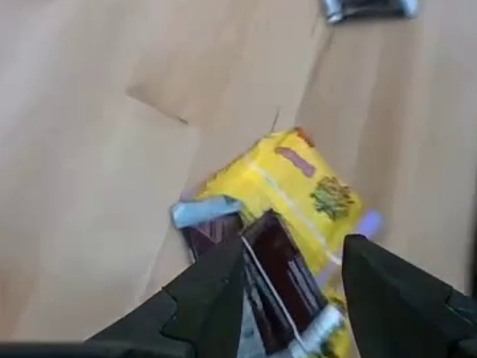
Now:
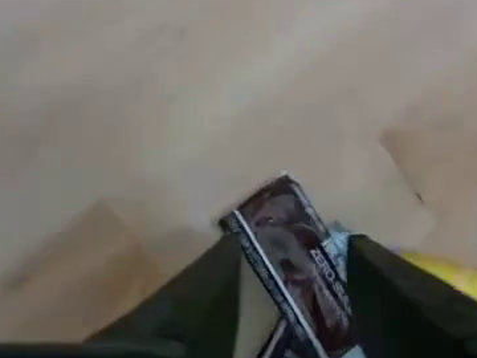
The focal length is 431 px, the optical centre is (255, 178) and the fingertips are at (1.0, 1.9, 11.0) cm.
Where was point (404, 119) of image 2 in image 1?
[144, 68]
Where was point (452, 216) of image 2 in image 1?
[213, 121]
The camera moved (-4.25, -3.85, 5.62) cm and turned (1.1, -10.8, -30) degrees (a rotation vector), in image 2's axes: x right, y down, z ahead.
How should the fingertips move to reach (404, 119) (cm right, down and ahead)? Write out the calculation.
Match in image 1: (144, 68)
Lens distortion: small
Without the rotation = (144, 68) rotated by (-1.1, 10.8, 30) degrees = (290, 59)
Shift in x = 290 - 404 = -114 px
Pixels from centre = 290 - 255 = 35 px
Depth = (focal length * move right - pixels from centre * move ahead) / shift = (431 * (-4.25) - 35 * 5.62) / (-114) = (-1831.75 - 196.7) / (-114) = -2028.45 / (-114) = 17.8 cm
Right of the camera = (x - centre x) * depth / focal length = (404 - 255) * 17.8 / 431 = 6.2 cm
Down from the camera = (y - centre y) * depth / focal length = (119 - 178) * 17.8 / 431 = -2.4 cm
From the fingertips = (right, down, depth) - fingertips = (6.2, -2.4, 17.8) - (1.0, 1.9, 11.0) = (5.2, -4.3, 6.8) cm
Between the fingers? no
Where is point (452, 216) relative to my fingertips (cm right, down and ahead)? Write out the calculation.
Match in image 1: (213, 121)
Lens distortion: small
Without the rotation = (213, 121) rotated by (-1.1, 10.8, 30) degrees = (323, 136)
Shift in x = 323 - 452 = -129 px
Pixels from centre = 323 - 255 = 68 px
Depth = (focal length * move right - pixels from centre * move ahead) / shift = (431 * (-4.25) - 68 * 5.62) / (-129) = (-1831.75 - 382.16) / (-129) = -2213.91 / (-129) = 17.2 cm
Right of the camera = (x - centre x) * depth / focal length = (452 - 255) * 17.2 / 431 = 7.9 cm
Down from the camera = (y - centre y) * depth / focal length = (216 - 178) * 17.2 / 431 = 1.5 cm
From the fingertips = (right, down, depth) - fingertips = (7.9, 1.5, 17.2) - (1.0, 1.9, 11.0) = (6.9, -0.4, 6.2) cm
Between the fingers? no
